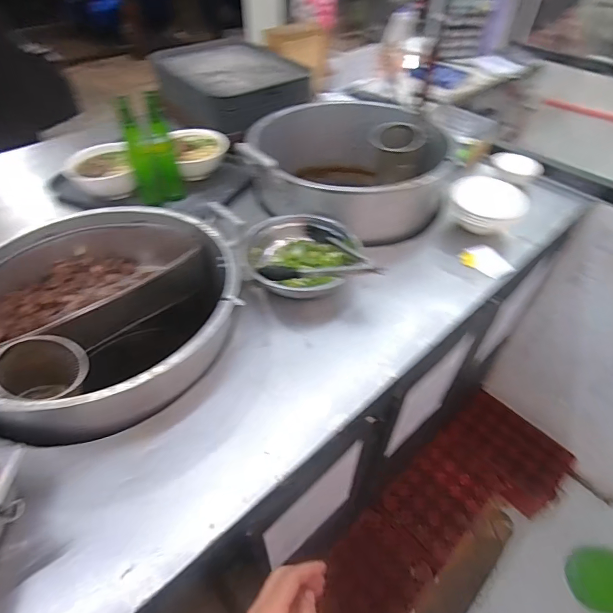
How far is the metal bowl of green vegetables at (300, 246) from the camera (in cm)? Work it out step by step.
Endpoints: (245, 250), (362, 250)
Physical size ≈ 22.6 cm
Size in the image = 362 - 245 = 117 px
Focal length ≈ 400 px
Distance = focal length * physical size / size in the image = 400 * 22.6 / 117 = 77.3 cm
